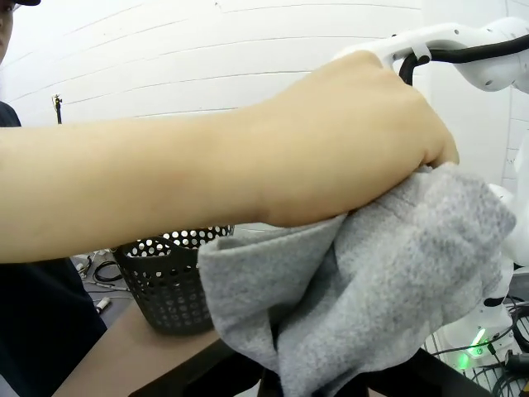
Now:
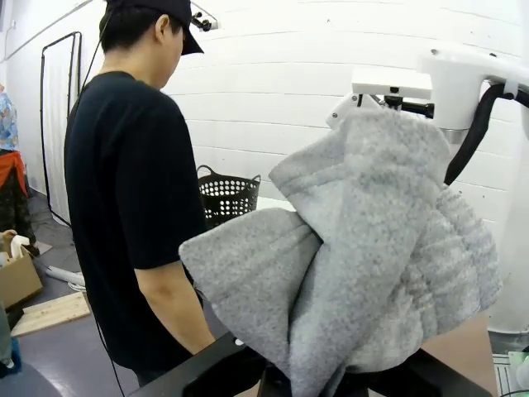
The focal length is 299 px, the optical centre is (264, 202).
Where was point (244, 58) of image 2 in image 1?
[139, 54]
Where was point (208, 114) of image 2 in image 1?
[113, 115]
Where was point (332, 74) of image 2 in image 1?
[223, 55]
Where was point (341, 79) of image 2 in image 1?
[232, 59]
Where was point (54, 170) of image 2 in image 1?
out of view
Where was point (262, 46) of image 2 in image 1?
[155, 40]
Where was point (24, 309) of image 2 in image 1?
out of view
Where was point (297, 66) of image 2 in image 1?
[188, 53]
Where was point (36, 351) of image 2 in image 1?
out of view
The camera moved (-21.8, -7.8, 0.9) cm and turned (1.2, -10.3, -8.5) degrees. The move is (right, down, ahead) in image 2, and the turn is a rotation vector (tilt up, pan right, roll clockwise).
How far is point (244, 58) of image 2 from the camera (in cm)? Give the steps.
Same point in image 1: (139, 54)
Lens distortion: too large to triangulate
Depth ≈ 175.2 cm
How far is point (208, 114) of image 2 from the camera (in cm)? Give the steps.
Same point in image 1: (113, 115)
Lens distortion: too large to triangulate
Depth ≈ 196.1 cm
